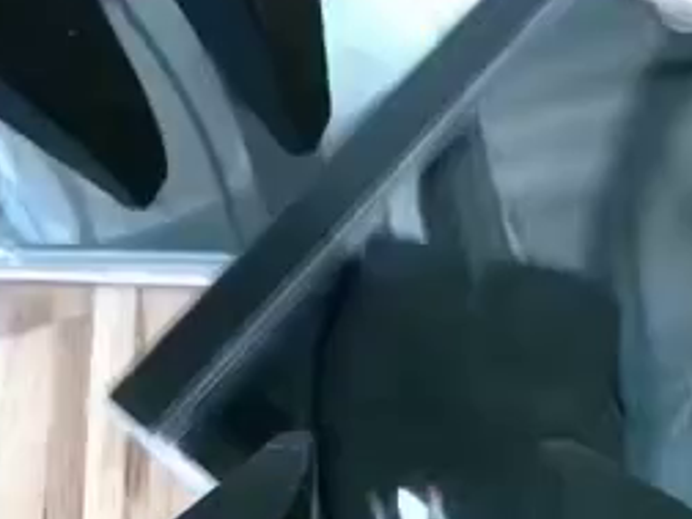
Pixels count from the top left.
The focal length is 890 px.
**Question:** What is the distance between the camera and pixel (45, 6)? (Unit: centimetres) Answer in a sentence.
**Answer:** Seen from the camera, pixel (45, 6) lies at a depth of 10.9 cm.

**Question:** Please report the distance between the lens and pixel (146, 470). (Unit: centimetres) Answer in a sentence.
**Answer:** As far as I can tell, pixel (146, 470) is 16.2 cm from the camera.

**Question:** Compute the depth of pixel (15, 446) in camera coordinates. (Unit: centimetres) Answer in a sentence.
**Answer:** From where the picture was taken, pixel (15, 446) is about 17.4 cm away.

**Question:** Give me the depth of pixel (569, 141). (Unit: centimetres) Tell me briefly.
**Answer:** The z-distance from the camera to pixel (569, 141) is 16.3 cm.

**Question:** how far pixel (45, 6) from pixel (15, 446)
(Unit: centimetres) Answer in a sentence.
**Answer:** The segment joining pixel (45, 6) and pixel (15, 446) has a length of 9.8 cm.

**Question:** pixel (476, 201) vs pixel (75, 210), which is further away
Answer in a sentence.
**Answer:** Given pixel (476, 201) and pixel (75, 210), the farther one from the lens is pixel (75, 210).

